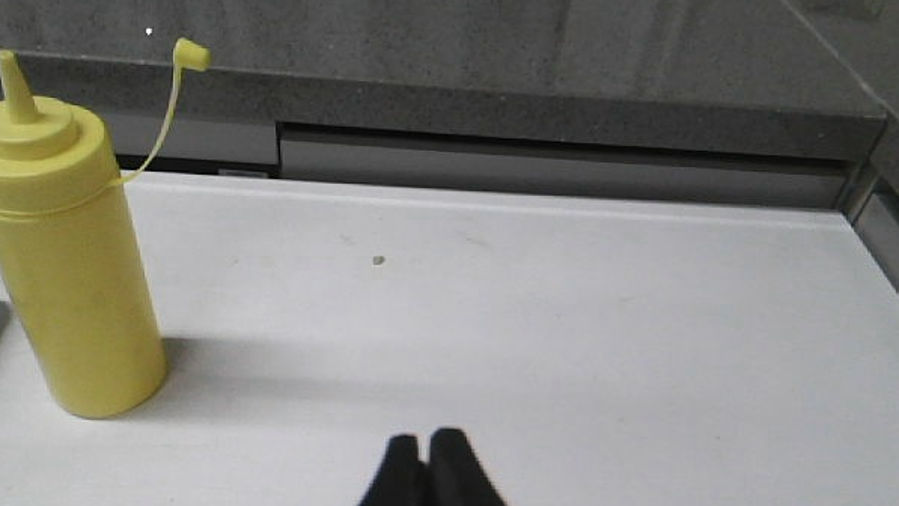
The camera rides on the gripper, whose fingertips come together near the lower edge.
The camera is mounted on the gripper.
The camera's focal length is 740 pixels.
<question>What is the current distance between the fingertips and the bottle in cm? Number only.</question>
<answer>26.5</answer>
